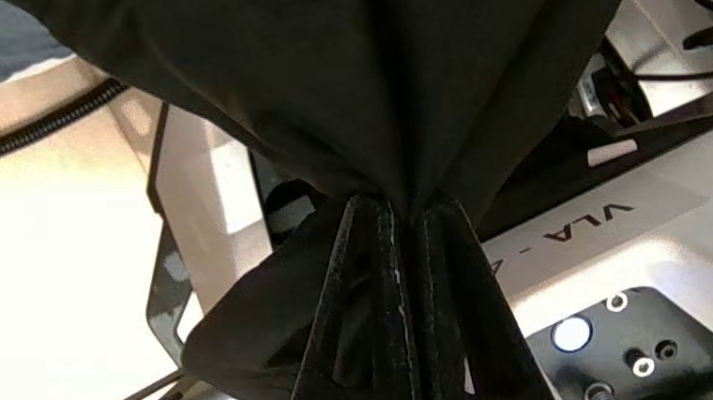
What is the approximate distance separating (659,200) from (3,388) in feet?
3.174

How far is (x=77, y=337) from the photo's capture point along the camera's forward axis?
2.911 feet

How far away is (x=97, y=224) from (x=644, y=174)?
745mm

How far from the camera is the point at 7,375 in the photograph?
0.896 metres

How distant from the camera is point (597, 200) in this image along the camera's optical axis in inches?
10.77

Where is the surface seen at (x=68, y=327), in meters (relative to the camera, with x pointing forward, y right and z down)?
(0.882, -0.423, 0.187)

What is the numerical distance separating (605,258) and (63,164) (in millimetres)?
751

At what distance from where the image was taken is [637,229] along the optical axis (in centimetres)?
24.3

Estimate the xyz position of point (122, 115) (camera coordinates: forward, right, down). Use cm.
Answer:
(79.7, -30.5, -10.9)

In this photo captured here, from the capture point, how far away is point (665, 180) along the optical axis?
0.263 metres

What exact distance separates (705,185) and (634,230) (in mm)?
35

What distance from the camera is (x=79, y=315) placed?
877mm

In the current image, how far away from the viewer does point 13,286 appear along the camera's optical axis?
2.807 ft

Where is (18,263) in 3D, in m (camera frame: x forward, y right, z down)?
(0.846, -0.474, 0.090)

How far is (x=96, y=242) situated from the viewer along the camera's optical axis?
84.5cm

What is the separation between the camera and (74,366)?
2.960 feet
